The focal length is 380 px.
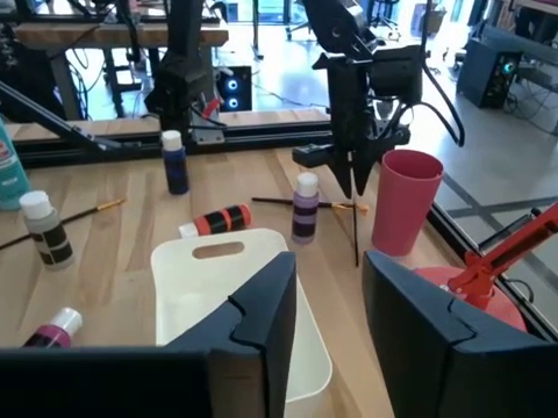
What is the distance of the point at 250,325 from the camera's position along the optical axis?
0.065 metres

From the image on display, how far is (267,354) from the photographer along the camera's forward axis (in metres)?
0.063

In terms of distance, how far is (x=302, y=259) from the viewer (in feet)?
1.649

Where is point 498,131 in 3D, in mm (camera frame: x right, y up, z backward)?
(1726, 609, -2862)

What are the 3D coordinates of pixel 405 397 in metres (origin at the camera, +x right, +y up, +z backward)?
(0.027, -0.041, -0.080)

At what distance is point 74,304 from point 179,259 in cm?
13.5

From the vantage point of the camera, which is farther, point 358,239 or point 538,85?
point 538,85

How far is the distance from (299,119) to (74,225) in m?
0.491

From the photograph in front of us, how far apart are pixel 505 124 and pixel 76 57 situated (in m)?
3.040

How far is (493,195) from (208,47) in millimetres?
1763

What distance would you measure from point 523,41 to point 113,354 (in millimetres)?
3801

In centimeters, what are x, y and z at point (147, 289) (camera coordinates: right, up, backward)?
(-15.5, -9.5, -45.6)

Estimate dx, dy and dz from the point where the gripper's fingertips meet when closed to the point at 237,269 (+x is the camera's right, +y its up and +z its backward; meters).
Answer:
(-0.064, -0.053, -0.336)

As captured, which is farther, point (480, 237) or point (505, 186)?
point (505, 186)

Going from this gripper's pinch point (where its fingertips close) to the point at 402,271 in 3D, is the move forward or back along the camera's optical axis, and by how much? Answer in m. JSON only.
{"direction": "back", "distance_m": 0.019}

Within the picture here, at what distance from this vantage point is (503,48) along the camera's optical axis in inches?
116.01

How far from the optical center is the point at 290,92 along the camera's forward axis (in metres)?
3.369

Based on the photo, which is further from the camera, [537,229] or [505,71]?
[505,71]

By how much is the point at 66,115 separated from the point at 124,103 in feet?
3.833

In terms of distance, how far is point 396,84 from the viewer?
486 mm

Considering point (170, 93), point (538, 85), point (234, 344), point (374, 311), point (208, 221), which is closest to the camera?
point (234, 344)

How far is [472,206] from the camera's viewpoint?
6.768ft

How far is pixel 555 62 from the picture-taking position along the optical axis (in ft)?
8.989

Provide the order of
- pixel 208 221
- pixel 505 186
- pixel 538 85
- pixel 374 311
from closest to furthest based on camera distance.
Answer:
pixel 374 311
pixel 208 221
pixel 505 186
pixel 538 85

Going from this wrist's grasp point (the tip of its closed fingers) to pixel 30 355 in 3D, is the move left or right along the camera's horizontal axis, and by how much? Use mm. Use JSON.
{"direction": "left", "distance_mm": 40}

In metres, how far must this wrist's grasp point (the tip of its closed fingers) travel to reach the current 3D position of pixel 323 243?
0.424

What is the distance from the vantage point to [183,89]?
0.627 m
